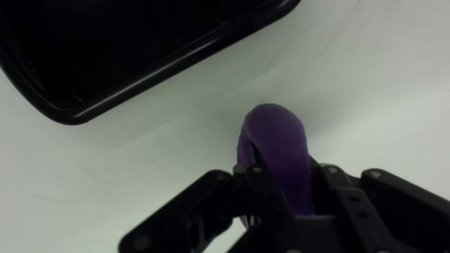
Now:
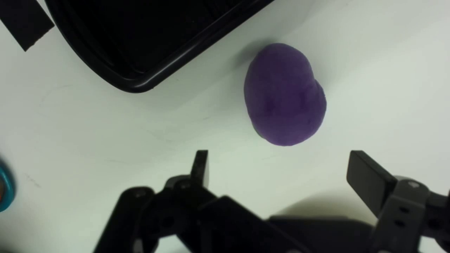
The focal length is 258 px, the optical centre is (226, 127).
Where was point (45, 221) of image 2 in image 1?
out of view
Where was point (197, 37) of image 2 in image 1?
[143, 72]
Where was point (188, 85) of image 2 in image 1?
[134, 123]
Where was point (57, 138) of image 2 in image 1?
out of view
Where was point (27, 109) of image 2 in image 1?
out of view
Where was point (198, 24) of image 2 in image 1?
[152, 57]
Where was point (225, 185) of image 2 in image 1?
hidden
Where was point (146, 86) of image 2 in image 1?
[78, 120]
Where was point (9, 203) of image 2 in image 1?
out of view
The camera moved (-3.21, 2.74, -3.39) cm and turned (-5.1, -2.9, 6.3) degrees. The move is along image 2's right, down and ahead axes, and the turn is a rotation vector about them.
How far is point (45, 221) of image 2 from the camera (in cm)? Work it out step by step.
Same point in image 1: out of view, so can't triangulate
Depth by eye ≈ 35.1 cm
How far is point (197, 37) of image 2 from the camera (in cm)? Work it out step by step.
Same point in image 1: (143, 72)
Lens distortion: small
With the camera's turn undone = (143, 72) rotated by (5.1, 2.9, -6.3) degrees = (149, 57)
Parallax in x = 149 - 197 = -48 px
Pixels from centre = 149 - 226 = -77 px
Depth = (focal length · move right - pixels from centre · move ahead) / parallax = (258 · (-3.21) - (-77) · (-3.39)) / (-48) = (-828.18 - 261.03) / (-48) = -1089.21 / (-48) = 22.7 cm
